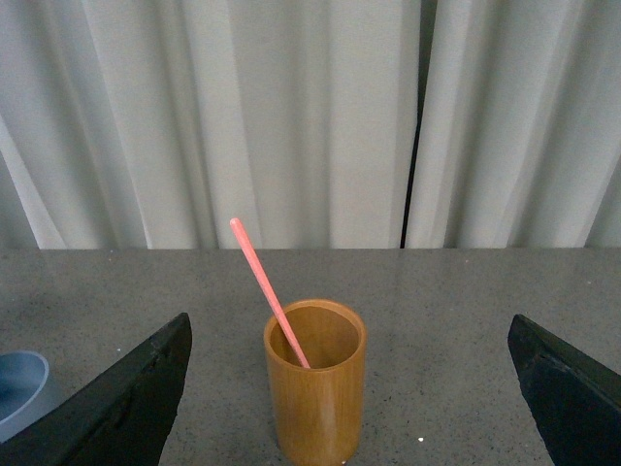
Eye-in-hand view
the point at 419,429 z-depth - 15 inches
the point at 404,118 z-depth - 22 inches
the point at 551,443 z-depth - 3 inches
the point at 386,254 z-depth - 26 inches
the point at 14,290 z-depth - 23 inches
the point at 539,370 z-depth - 3 inches
